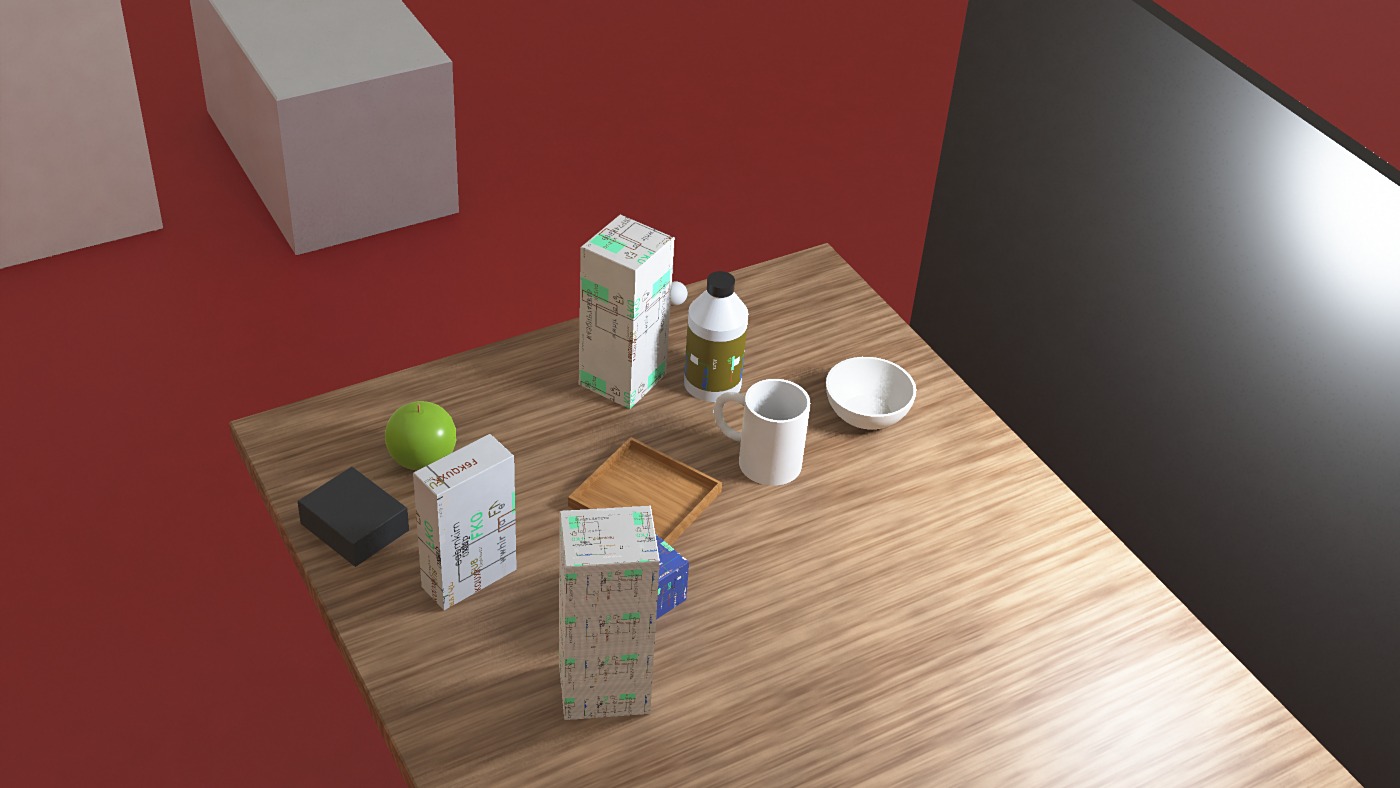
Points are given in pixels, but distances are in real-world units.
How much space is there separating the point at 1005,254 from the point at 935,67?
2.22 m

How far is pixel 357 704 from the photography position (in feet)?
8.64

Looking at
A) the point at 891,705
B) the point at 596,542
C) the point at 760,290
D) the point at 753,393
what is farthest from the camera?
the point at 760,290

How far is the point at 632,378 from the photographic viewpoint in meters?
1.83

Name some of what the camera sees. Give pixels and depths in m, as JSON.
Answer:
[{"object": "mug", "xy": [769, 430], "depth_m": 1.733}, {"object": "tray", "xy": [649, 486], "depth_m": 1.769}]

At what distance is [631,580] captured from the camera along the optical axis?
1426 mm

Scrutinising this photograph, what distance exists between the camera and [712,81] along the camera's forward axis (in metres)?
4.08

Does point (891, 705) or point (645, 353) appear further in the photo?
point (645, 353)

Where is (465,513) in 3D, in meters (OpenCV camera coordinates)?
(-0.218, 0.111, 1.568)

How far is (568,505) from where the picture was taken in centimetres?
174.3

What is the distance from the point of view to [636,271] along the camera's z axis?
5.692ft

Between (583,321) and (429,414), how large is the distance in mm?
200

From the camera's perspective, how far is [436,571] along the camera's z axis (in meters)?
1.60

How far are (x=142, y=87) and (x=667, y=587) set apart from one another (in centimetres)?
276.6

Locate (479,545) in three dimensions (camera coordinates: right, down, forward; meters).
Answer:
(-0.210, 0.145, 1.610)

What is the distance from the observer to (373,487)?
5.580ft

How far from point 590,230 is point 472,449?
2.06 m

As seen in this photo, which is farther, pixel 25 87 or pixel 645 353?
pixel 25 87
